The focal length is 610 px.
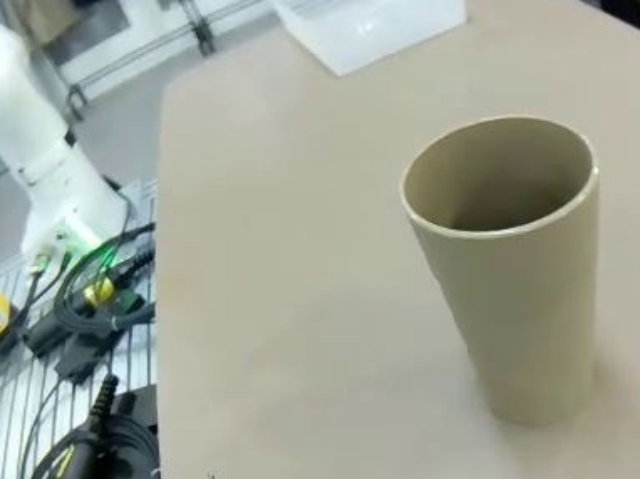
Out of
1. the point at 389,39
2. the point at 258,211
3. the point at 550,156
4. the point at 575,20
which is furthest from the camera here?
the point at 389,39

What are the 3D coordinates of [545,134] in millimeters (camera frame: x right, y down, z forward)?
(103, -51, 268)

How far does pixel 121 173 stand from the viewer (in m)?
2.860

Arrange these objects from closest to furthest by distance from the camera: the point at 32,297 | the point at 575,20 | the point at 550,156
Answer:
the point at 550,156
the point at 575,20
the point at 32,297

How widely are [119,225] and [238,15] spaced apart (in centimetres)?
321.1

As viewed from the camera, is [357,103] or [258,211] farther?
[357,103]

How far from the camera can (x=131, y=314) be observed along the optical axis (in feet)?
2.477

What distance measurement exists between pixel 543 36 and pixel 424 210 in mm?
503

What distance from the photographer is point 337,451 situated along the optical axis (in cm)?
36.0

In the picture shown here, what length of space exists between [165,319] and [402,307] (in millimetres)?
219

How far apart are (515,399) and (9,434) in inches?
27.14

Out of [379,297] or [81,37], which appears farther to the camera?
[81,37]

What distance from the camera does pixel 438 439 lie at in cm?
34.0

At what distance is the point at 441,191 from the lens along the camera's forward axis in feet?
0.937

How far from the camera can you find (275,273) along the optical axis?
1.681ft

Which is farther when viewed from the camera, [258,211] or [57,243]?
[57,243]

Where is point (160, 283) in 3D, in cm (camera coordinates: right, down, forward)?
(-15.3, 4.0, 56.6)

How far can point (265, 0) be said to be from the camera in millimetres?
3804

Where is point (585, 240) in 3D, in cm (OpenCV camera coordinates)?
(10.9, -0.1, 23.5)

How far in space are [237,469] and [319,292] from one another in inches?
6.14

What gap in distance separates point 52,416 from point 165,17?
354.3 centimetres

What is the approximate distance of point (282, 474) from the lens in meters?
0.362

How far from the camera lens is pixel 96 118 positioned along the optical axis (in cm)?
371.3
